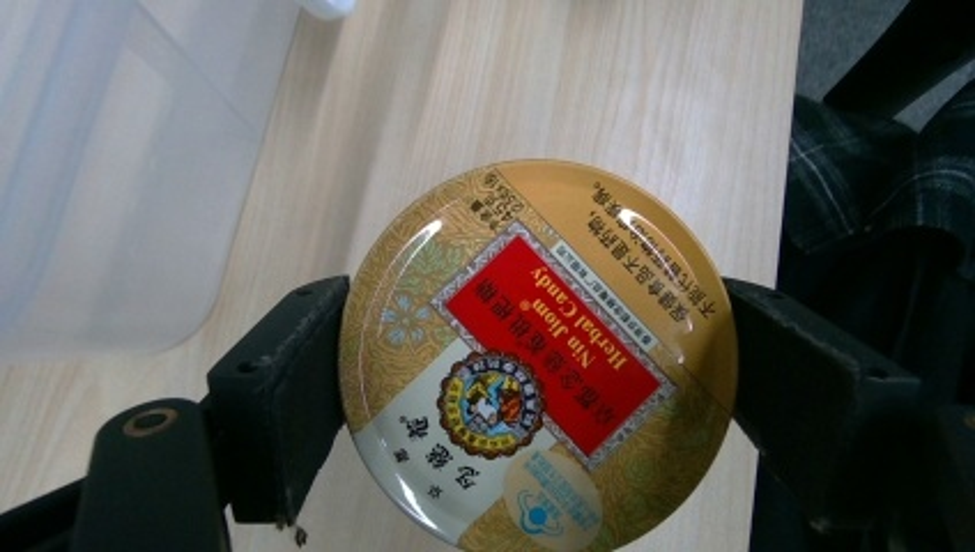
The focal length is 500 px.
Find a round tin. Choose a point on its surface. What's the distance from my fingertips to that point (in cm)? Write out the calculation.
Where the fingertips would meet: at (530, 309), depth ≈ 11.4 cm
Round tin: at (539, 355), depth ≈ 8.2 cm
Ahead = object depth - fingertip depth = 8.2 - 11.4 = -3.2 cm
Right of the fingertips ≈ -0.1 cm
Down from the fingertips ≈ 0.6 cm
Distance = √(ahead² + right² + down²) = √((-3.2)² + (-0.1)² + 0.6²) = 3.3 cm
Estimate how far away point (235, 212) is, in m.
0.197
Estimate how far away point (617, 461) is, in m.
0.082
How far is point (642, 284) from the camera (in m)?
0.083
